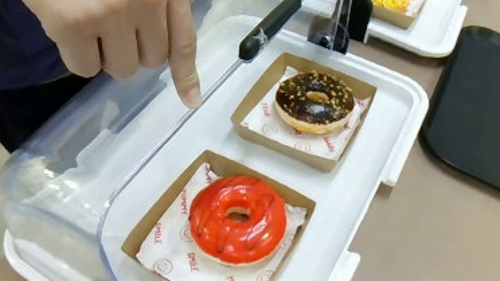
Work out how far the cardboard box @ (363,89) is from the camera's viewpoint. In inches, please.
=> 23.2 in.
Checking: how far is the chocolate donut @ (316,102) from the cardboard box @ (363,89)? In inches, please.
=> 3.0 in.
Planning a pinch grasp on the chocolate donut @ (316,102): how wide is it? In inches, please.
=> 3.6 in.
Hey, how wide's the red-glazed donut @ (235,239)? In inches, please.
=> 3.5 in.
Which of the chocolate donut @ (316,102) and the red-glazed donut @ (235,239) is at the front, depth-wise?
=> The red-glazed donut.
